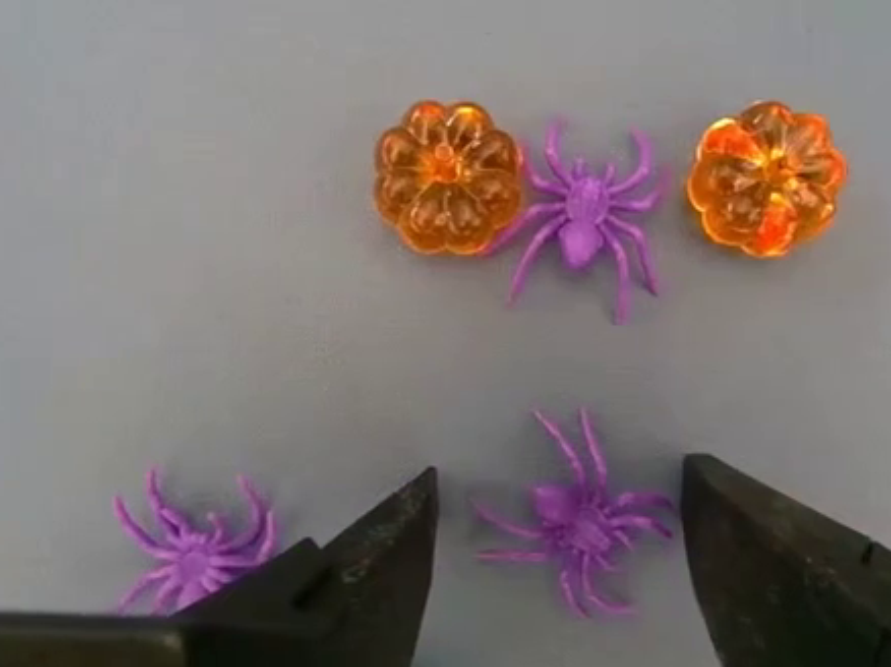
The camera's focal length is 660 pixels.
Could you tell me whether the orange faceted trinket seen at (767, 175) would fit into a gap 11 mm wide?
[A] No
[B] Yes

[A] No

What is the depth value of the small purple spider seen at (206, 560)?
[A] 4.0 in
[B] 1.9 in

[A] 4.0 in

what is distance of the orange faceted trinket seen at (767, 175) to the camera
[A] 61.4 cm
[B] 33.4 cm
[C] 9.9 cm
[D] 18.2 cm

[C] 9.9 cm

